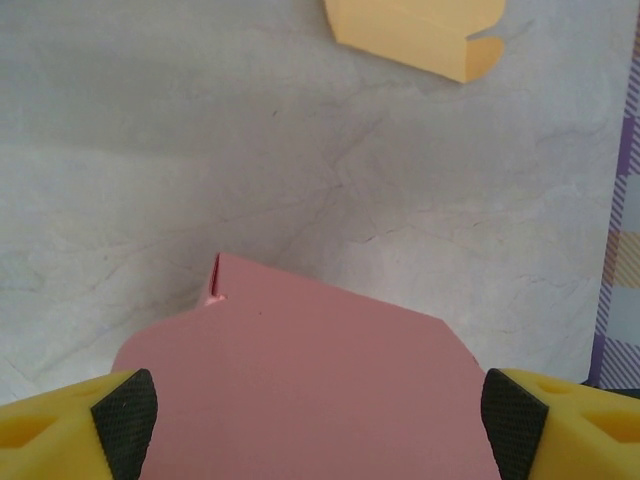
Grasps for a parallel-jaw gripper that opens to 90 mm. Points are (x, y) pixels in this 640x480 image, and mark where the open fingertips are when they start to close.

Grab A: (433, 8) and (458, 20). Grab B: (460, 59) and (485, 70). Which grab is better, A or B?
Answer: B

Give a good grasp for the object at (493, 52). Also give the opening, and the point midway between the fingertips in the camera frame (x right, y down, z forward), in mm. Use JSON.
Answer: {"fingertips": [[458, 63], [482, 81]], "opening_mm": 36, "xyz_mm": [144, -156, 359]}

